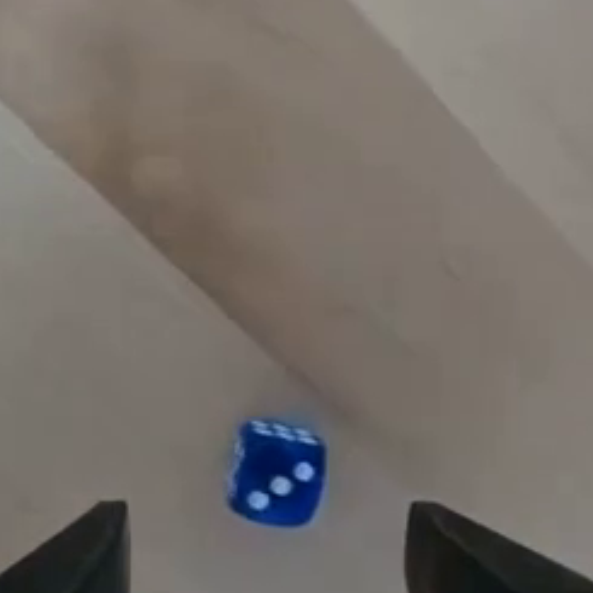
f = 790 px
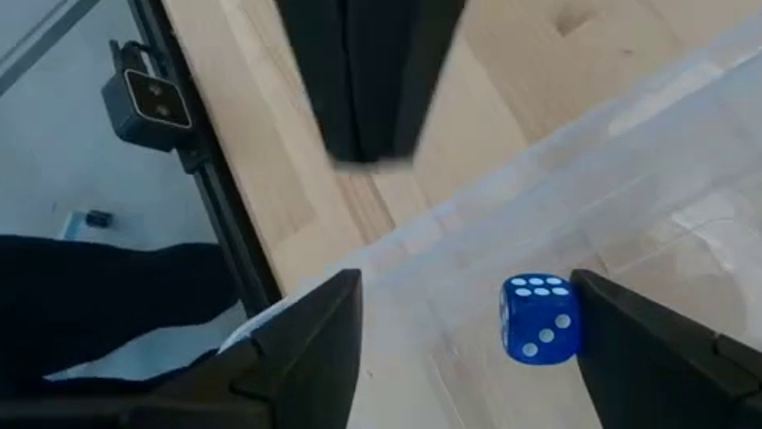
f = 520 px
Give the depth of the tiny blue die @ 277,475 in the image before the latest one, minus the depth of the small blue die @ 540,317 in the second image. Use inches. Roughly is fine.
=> 1 in
